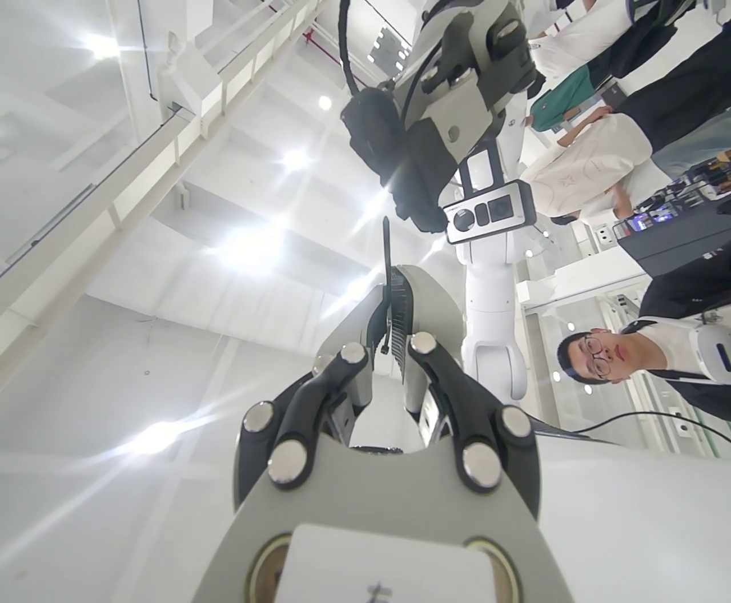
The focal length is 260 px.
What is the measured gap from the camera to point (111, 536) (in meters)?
2.986

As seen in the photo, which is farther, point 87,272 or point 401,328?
point 87,272

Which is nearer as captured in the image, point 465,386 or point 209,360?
point 465,386

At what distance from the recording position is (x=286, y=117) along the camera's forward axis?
227.30 inches

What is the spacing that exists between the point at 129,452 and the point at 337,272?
13.606 feet

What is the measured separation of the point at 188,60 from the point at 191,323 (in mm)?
3793

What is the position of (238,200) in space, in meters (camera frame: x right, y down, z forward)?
(-2.912, -1.592, 4.947)

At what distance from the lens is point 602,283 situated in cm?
558.8

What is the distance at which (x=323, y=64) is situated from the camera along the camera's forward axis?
6.296 meters

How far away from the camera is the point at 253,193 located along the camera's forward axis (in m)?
5.142

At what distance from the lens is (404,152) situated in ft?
0.368

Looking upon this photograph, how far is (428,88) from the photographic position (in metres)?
0.113

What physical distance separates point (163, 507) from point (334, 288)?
161.77 inches

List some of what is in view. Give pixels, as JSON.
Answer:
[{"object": "zip tie", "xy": [387, 246]}]

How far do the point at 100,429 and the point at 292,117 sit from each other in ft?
20.952

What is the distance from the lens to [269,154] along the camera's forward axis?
5.436m

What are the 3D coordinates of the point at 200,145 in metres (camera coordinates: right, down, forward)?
(-3.171, -2.314, 4.315)

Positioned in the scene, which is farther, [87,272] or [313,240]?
[313,240]
